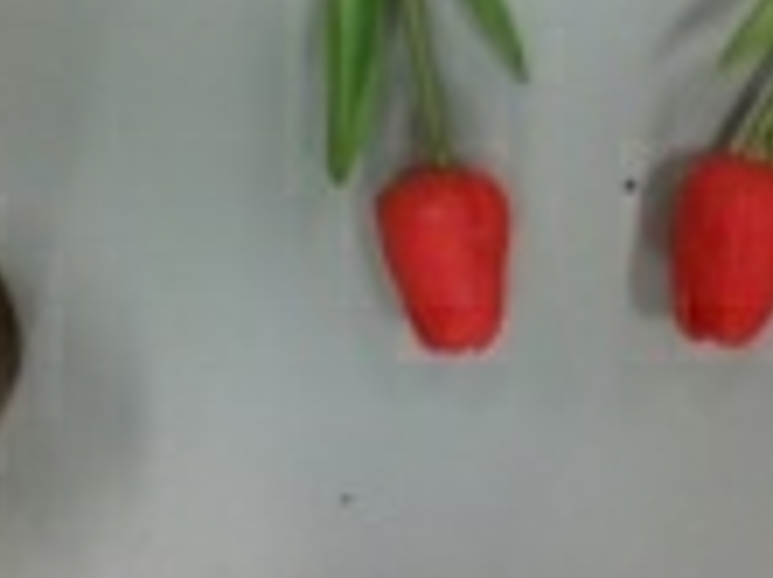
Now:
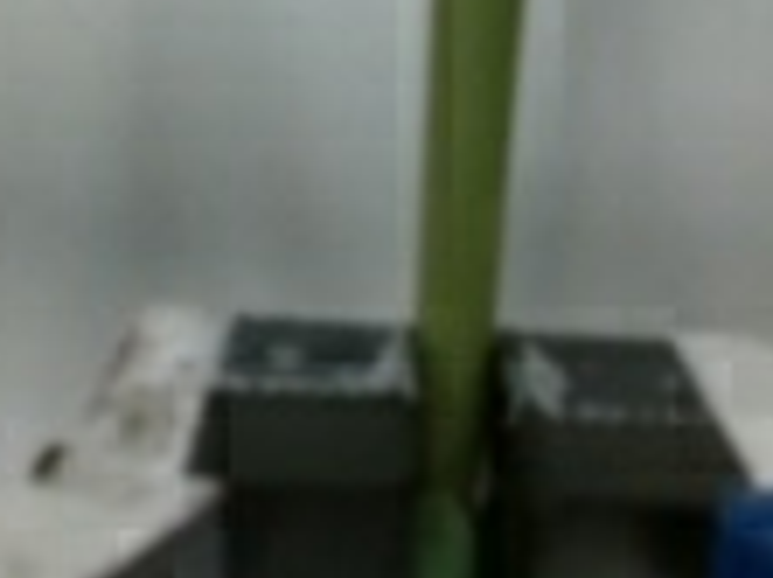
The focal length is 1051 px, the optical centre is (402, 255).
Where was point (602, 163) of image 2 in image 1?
out of view
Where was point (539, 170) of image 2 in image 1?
out of view
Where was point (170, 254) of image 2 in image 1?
out of view
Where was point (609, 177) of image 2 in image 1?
out of view
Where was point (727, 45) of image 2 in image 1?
out of view
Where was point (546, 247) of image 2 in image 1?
out of view
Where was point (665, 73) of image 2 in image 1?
out of view
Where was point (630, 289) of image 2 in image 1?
out of view
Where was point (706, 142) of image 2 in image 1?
out of view
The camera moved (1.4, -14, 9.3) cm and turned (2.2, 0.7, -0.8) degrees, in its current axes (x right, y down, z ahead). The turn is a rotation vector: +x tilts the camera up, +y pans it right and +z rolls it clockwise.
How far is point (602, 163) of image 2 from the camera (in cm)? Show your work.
In image 1: out of view, so can't triangulate
Depth by eye ≈ 13.3 cm
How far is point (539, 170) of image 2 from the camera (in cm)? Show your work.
In image 1: out of view, so can't triangulate
Depth by eye ≈ 13.4 cm
